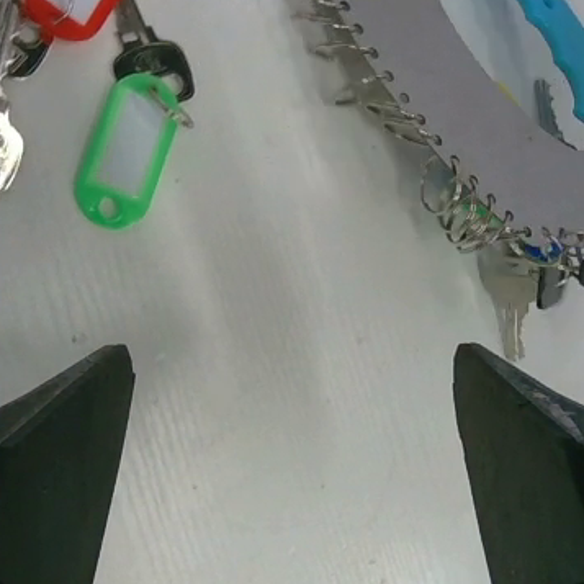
Operator: Figure out whether the black-headed key at (146, 54) or the silver key at (509, 277) is nearer the camera.
Robot: the black-headed key
Operator: Would you mind estimating how wide the green tag is?
Robot: 1 inch
Operator: The green tag is how far from the camera?
Robot: 7 inches
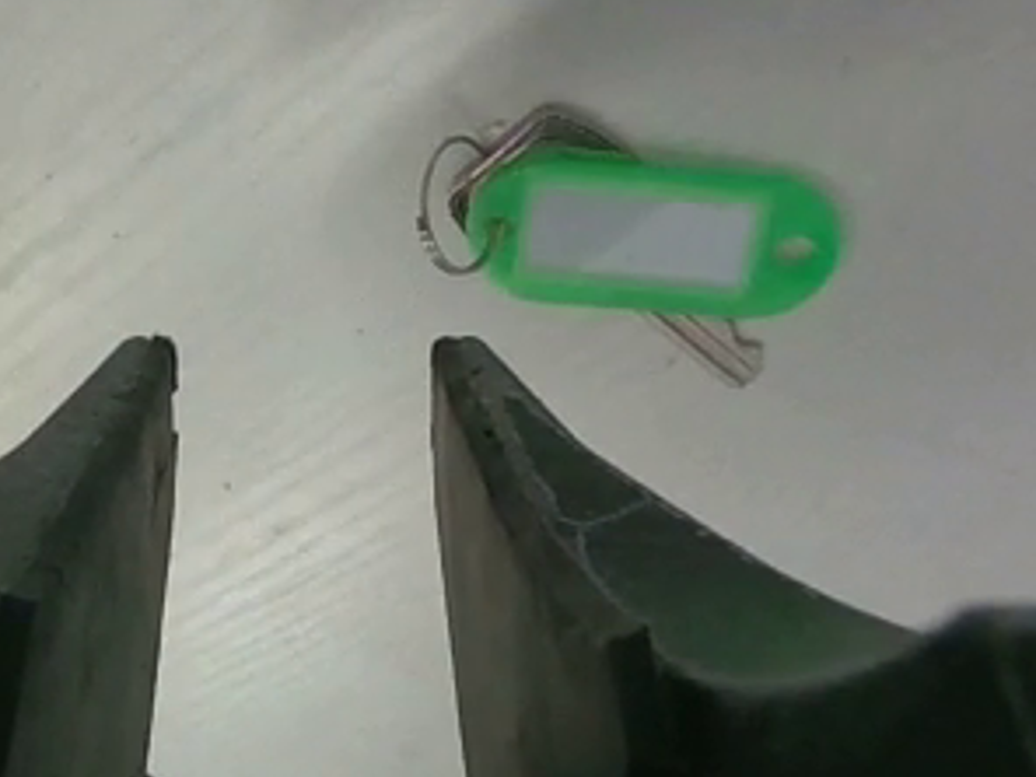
Operator: The green tag at (596, 229) is how far from the camera?
Robot: 7 inches
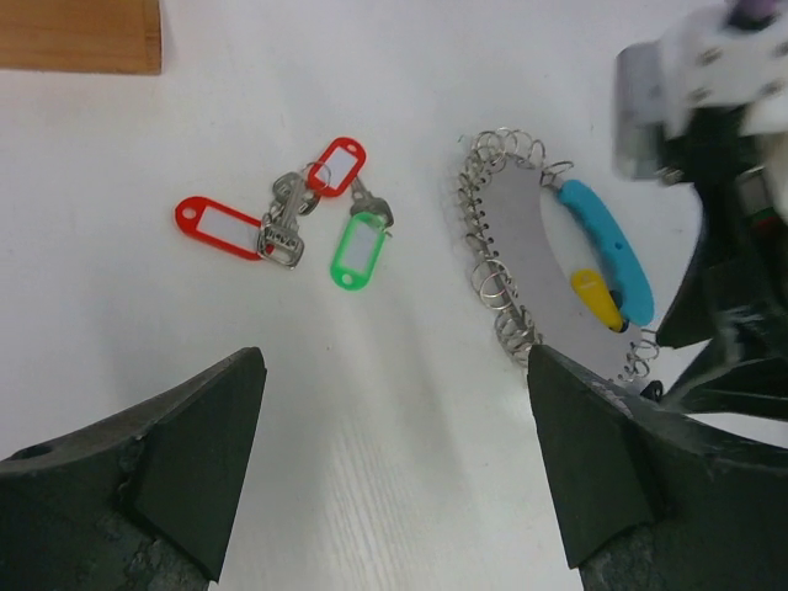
Operator: The green tag is how far from the camera?
Robot: 10 inches
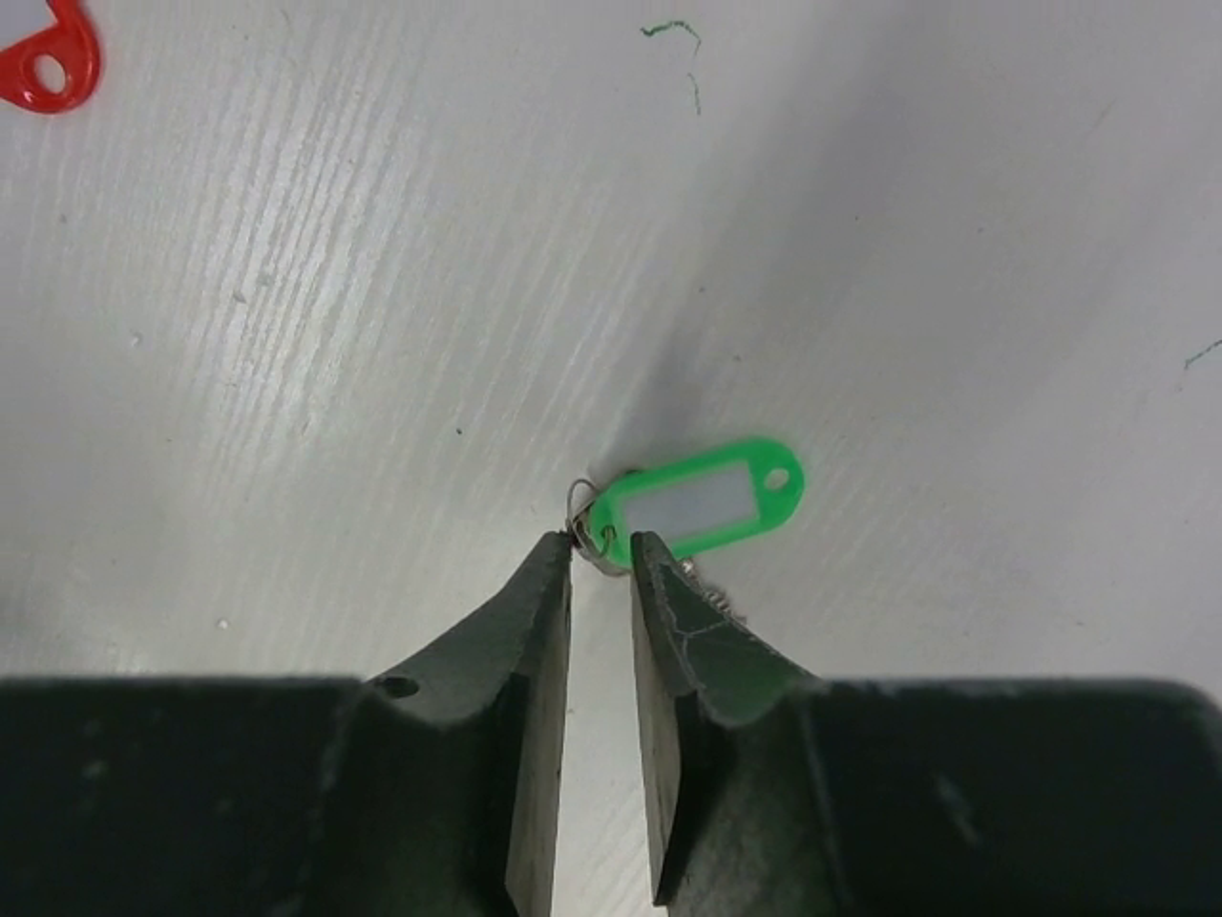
Operator: The green tag is how far from the camera?
Robot: 7 inches
